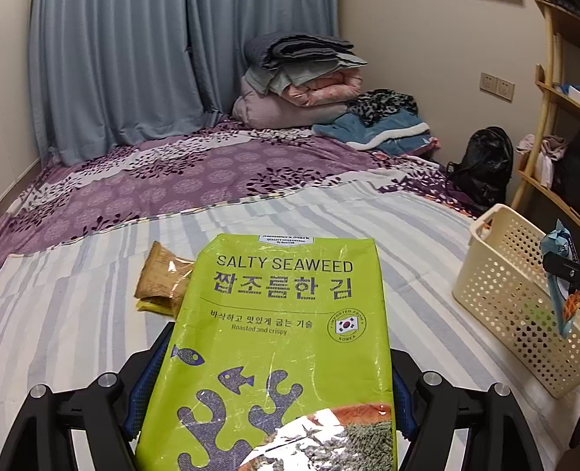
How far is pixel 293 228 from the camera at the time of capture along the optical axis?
48.1 cm

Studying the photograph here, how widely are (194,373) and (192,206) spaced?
2.179 ft

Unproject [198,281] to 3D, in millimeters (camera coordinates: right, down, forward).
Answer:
(-37, 19, 104)

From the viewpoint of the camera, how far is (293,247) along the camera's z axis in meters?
0.120

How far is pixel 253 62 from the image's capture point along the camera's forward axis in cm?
121.8

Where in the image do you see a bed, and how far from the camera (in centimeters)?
(67,301), 30.6 centimeters

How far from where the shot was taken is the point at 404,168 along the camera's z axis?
0.970 m

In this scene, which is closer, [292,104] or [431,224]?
[431,224]

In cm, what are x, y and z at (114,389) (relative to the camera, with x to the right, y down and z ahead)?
(-5.2, 4.6, 5.7)

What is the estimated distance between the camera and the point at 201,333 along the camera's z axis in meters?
0.088

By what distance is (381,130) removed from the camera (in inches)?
45.53

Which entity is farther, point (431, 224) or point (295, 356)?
point (431, 224)

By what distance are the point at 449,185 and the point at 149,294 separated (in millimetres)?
1054

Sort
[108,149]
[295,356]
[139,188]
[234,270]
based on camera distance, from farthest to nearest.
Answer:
[108,149]
[139,188]
[234,270]
[295,356]

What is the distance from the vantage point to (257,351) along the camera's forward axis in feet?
0.281

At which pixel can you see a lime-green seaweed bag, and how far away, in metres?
[279, 362], 0.083 metres

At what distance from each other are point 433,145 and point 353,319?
1372mm

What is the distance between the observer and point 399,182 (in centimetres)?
87.0

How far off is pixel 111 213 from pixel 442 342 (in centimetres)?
82.1

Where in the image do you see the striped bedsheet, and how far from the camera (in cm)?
(54, 319), 26.9 cm
